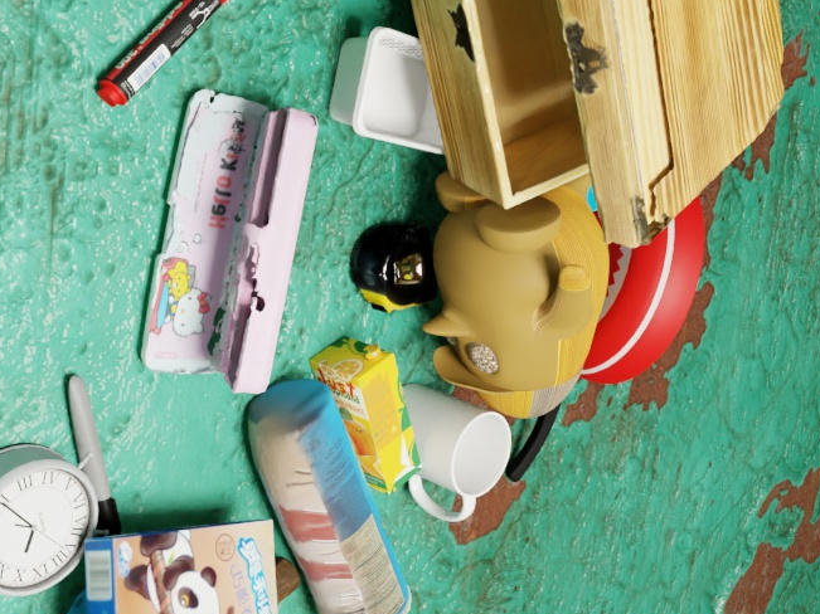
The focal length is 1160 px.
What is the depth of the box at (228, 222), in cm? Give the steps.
Opposite edges: (253, 101), (201, 372)
Physical size ~ 19.3 cm
Apparent size = sqrt((253 - 201)**2 + (372 - 101)**2) = 276 px
Distance from the camera = focal length * physical size / apparent size = 1160 * 19.3 / 276 = 81.1 cm
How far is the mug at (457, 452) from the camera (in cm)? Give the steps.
Opposite edges: (448, 395), (448, 522)
Physical size ~ 10.9 cm
Apparent size = 522 - 395 = 127 px
Distance from the camera = focal length * physical size / apparent size = 1160 * 10.9 / 127 = 99.6 cm
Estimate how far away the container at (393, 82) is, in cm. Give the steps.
Opposite edges: (386, 27), (386, 142)
Physical size ~ 9.0 cm
Apparent size = 142 - 27 = 115 px
Distance from the camera = focal length * physical size / apparent size = 1160 * 9.0 / 115 = 90.8 cm
